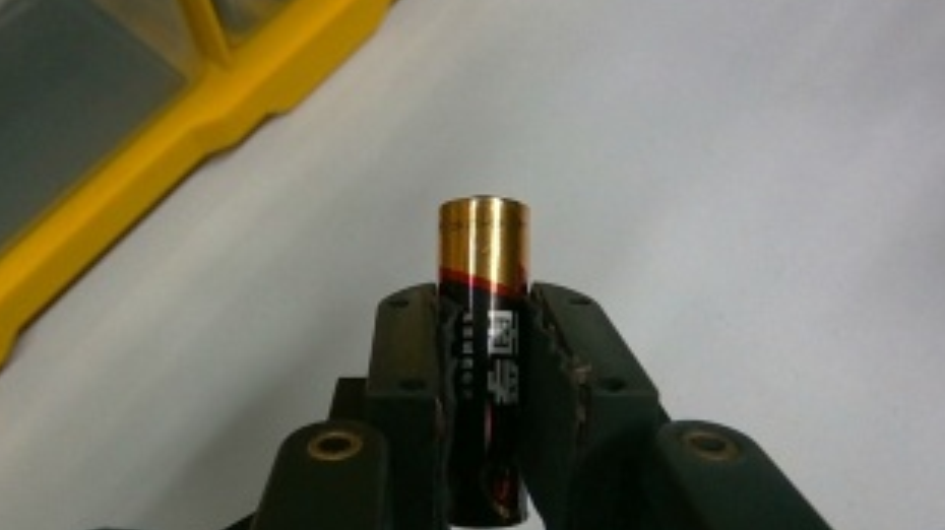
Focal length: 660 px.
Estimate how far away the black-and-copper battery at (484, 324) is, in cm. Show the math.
True size ~ 4.6 cm
Opposite edges: (484, 196), (484, 525)
Size in pixels = 525 - 196 = 329 px
Depth = focal length * true size / size in pixels = 660 * 4.6 / 329 = 9.2 cm
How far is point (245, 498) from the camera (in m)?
0.184
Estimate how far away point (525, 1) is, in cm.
24.7
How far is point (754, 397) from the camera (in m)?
0.196
